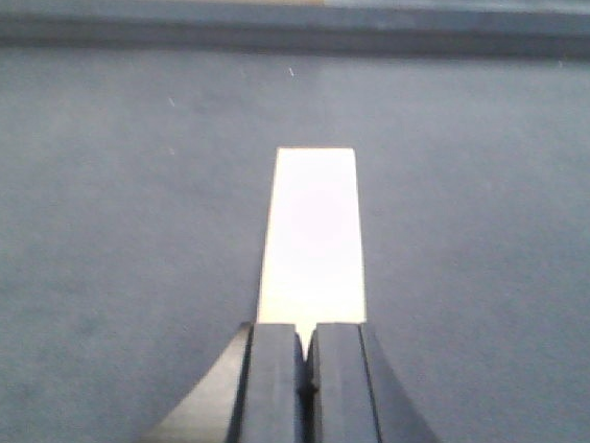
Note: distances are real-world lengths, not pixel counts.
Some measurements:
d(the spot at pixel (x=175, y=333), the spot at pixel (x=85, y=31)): 612 mm
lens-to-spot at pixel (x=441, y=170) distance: 613 mm
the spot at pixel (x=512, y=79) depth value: 795 mm
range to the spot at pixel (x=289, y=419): 91 mm
